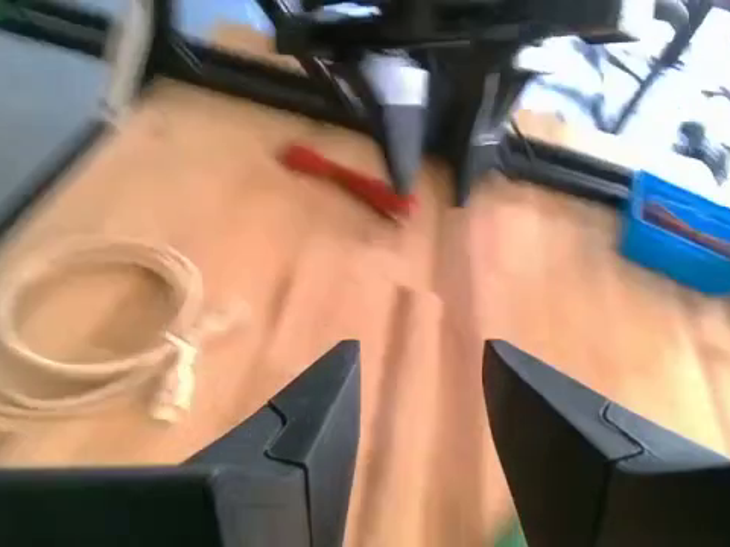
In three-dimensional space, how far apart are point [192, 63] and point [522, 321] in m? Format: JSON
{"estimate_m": 0.474}
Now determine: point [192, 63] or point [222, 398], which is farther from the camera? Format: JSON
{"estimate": "point [192, 63]"}
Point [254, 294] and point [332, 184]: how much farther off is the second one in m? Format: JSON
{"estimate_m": 0.111}
